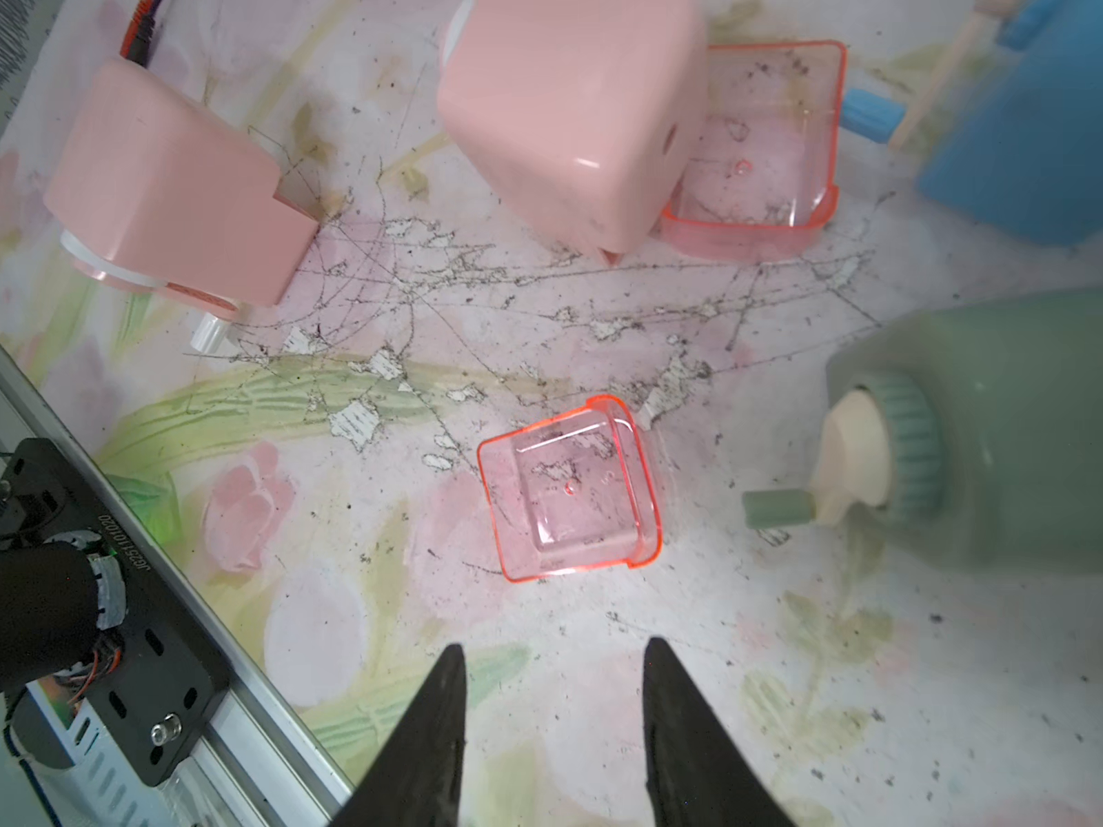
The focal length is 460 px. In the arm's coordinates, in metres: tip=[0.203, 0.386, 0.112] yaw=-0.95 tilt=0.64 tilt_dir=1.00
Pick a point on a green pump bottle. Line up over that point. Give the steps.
Green pump bottle: at (1040, 430)
Where the gripper would land: (614, 570)
Gap right in the image ≈ 0.089 m
Gap up in the image ≈ 0.046 m
Image right, in the arm's axes = (cos(yaw), sin(yaw)) = (cos(-0.95), sin(-0.95)) = (0.582, -0.813)
Image up, in the arm's axes = (-sin(yaw), cos(yaw)) = (0.813, 0.582)
Move = gap right · image right + gap up · image up = 0.089 · (0.582, -0.813) + 0.046 · (0.813, 0.582) = (0.089, -0.046) m
Target = tip + move = (0.203, 0.386) + (0.089, -0.046) = (0.292, 0.340) m
Distance to move = √(0.089² + (-0.046)²) = 0.100 m
Already lined up (within 0.02 m)? 0.100 ≥ 0.02, so no
